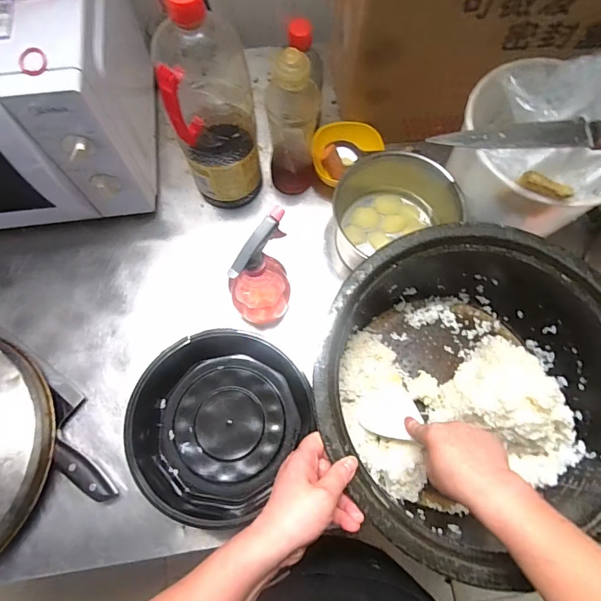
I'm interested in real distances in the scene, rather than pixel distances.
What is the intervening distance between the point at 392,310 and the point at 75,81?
1.521 feet

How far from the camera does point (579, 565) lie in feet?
0.987

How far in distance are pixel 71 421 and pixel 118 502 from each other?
125 millimetres

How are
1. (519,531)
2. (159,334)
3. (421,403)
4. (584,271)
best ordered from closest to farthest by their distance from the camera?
1. (519,531)
2. (584,271)
3. (421,403)
4. (159,334)

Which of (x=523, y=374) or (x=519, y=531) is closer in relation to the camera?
(x=519, y=531)

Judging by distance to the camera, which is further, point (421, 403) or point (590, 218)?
point (590, 218)

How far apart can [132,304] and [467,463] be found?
0.481 m

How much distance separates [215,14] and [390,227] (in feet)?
1.567

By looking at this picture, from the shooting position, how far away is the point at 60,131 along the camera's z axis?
0.461m

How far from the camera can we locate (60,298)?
61.0cm

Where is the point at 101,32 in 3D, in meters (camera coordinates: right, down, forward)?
(-0.229, -0.308, 0.481)

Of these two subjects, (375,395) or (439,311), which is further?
(439,311)

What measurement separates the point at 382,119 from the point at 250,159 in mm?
228

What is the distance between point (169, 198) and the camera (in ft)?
2.174

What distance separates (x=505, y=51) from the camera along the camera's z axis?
0.563 metres

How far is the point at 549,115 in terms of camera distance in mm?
513

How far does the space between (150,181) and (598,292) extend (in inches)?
23.33

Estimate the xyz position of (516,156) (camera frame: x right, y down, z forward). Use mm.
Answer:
(298, -199, 578)

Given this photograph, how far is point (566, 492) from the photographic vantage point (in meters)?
0.464

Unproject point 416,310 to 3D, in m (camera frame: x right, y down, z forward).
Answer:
(0.166, 0.014, 0.600)

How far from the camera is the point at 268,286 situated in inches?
21.21

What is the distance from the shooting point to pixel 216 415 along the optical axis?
559 millimetres

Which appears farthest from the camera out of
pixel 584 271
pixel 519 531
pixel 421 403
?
pixel 421 403
